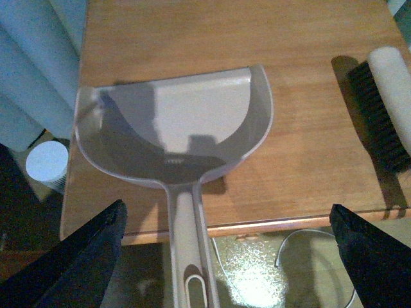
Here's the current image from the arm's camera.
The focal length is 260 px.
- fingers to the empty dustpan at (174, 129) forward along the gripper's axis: 0.227 m
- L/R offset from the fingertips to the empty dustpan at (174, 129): 0.048 m left
